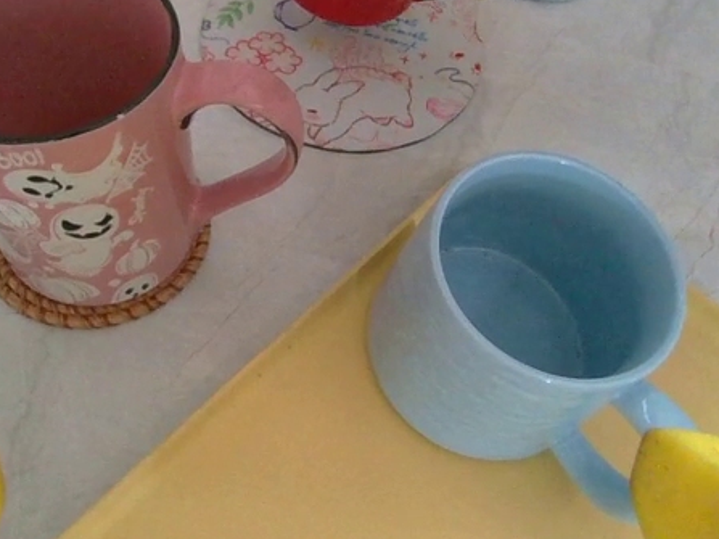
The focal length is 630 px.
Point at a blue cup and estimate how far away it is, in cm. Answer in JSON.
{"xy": [530, 308], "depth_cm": 29.2}
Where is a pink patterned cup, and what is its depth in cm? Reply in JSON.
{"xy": [39, 69], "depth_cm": 24.2}
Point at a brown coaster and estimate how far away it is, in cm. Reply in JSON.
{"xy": [18, 295], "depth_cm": 27.7}
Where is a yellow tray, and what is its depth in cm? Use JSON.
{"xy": [293, 499], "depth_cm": 24.6}
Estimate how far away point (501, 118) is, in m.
0.365
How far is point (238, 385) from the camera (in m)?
0.259
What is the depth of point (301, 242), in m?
0.310
